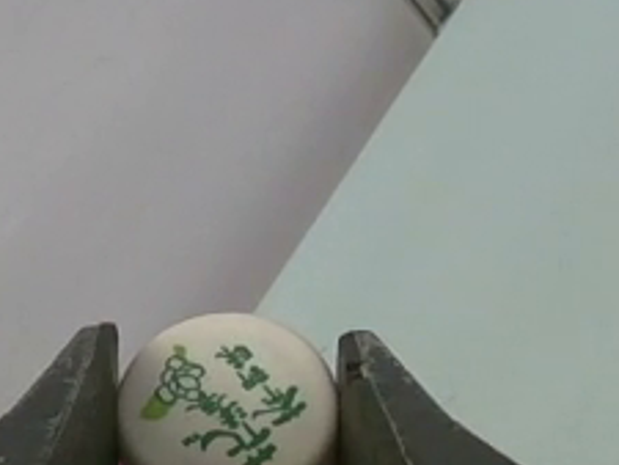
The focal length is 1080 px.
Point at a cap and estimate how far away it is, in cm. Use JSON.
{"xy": [224, 397], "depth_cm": 12.0}
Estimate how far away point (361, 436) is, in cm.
10.2
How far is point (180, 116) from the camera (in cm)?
91.6
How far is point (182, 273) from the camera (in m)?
0.941
